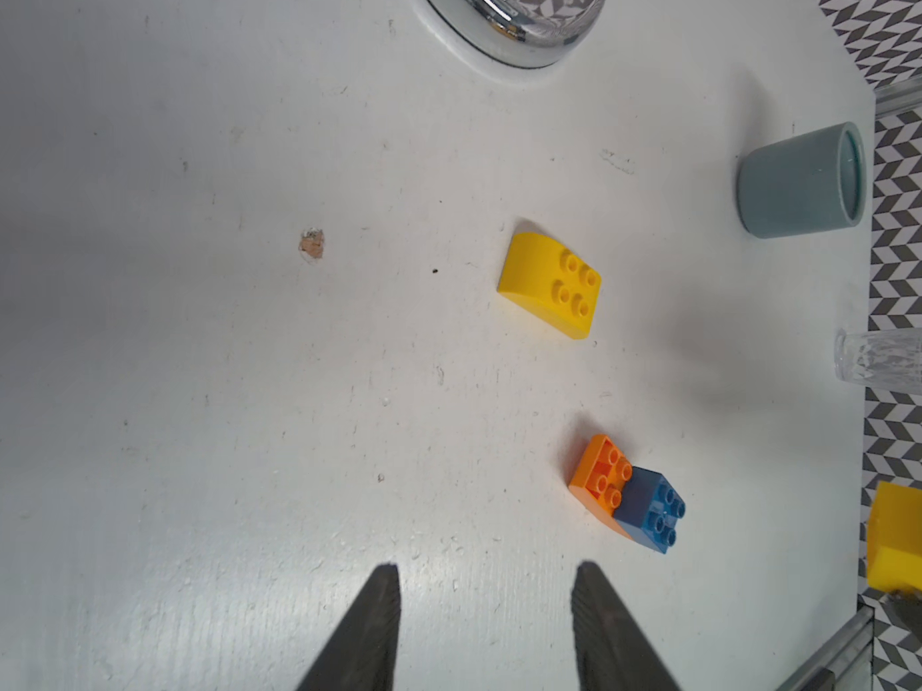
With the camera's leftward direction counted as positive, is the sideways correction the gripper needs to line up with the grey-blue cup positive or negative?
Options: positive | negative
negative
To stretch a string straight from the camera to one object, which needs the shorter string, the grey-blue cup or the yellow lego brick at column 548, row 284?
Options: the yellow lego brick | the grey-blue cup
the yellow lego brick
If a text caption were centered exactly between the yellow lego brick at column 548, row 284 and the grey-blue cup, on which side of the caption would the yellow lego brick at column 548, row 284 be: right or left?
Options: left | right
left
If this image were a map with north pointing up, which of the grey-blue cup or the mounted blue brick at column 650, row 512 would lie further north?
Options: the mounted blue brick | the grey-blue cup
the grey-blue cup
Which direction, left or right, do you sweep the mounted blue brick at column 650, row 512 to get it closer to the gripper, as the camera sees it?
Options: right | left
left
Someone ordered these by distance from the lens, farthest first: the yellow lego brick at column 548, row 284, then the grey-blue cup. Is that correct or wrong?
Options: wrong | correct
wrong
